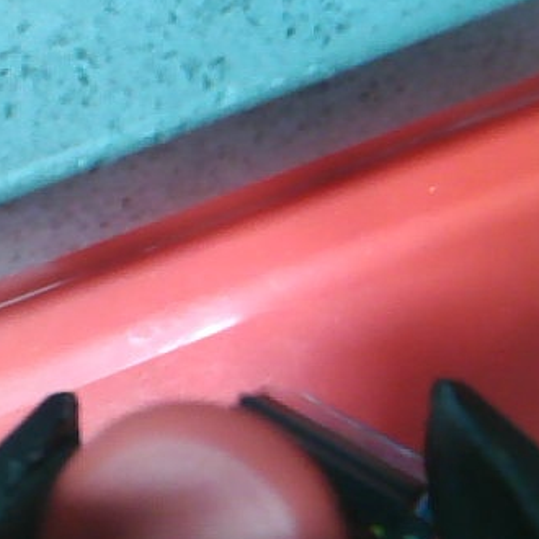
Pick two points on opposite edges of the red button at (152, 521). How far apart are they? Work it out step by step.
Real size ~ 3.5 cm
Opposite edges: (46, 521), (343, 521)
Size in the image = 343 - 46 = 297 px
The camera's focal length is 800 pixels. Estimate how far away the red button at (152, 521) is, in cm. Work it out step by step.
Distance = focal length * real size / size in the image = 800 * 3.5 / 297 = 9.4 cm
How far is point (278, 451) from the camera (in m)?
0.10
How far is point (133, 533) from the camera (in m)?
0.09
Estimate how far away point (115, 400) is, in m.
0.21
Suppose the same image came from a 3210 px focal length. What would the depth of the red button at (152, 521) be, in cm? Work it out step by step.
Distance = focal length * real size / size in the image = 3210 * 3.5 / 297 = 37.8 cm
